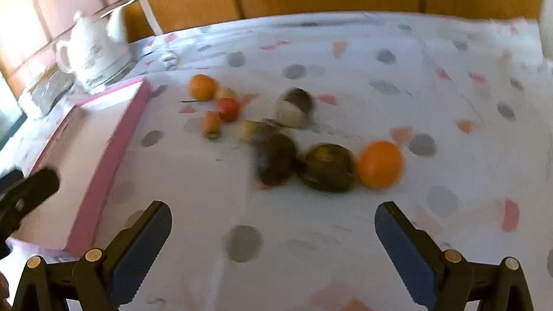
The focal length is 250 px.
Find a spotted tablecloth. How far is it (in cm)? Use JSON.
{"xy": [459, 210], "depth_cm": 15.1}
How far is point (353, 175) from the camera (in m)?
0.192
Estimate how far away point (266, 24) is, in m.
0.475
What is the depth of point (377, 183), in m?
0.176
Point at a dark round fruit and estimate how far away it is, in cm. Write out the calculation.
Position in the image: (328, 168)
Endpoints: (302, 164), (355, 171)
Size in pixels = sqrt((355 - 302)^2 + (171 - 164)^2) = 53 px
True size: about 4.4 cm
Distance from the camera = focal length * true size / size in pixels = 250 * 4.4 / 53 = 20.8 cm
